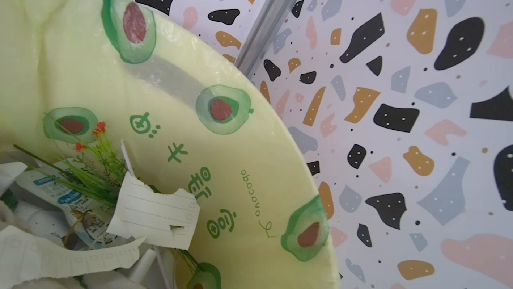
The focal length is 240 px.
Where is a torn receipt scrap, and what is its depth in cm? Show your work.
Location: (159, 216)
Edge pixels: (117, 201), (195, 226)
Span in pixels = √((195 − 117)² + (226 − 201)²) = 82 px
True span ≈ 6.7 cm
Depth = focal length × true span ÷ span in pixels = 240 × 6.7 ÷ 82 = 19.6 cm
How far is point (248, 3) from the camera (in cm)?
37.5
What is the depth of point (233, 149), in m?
0.188
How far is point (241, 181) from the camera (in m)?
0.190
